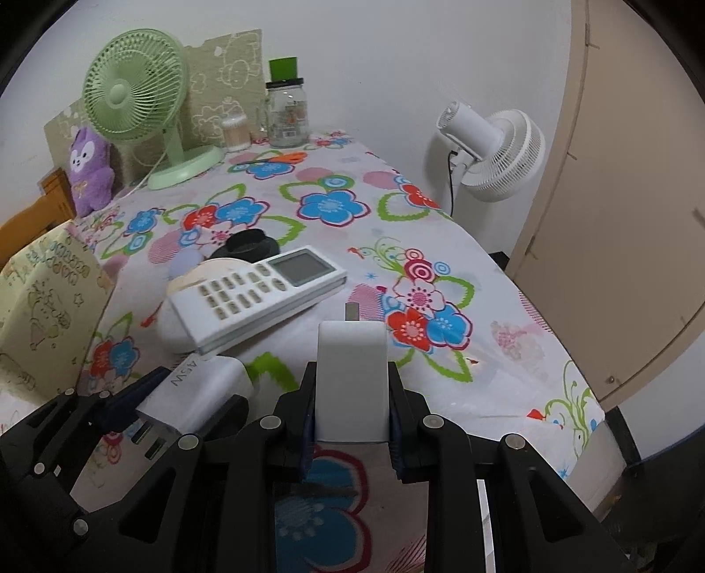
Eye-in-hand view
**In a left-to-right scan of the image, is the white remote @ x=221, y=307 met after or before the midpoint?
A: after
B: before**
B: before

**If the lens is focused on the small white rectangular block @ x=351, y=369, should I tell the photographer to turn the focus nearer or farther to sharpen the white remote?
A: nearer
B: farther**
B: farther

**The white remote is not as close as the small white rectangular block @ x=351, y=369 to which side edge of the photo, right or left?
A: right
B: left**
A: right

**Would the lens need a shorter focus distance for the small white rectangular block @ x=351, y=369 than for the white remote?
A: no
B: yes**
B: yes

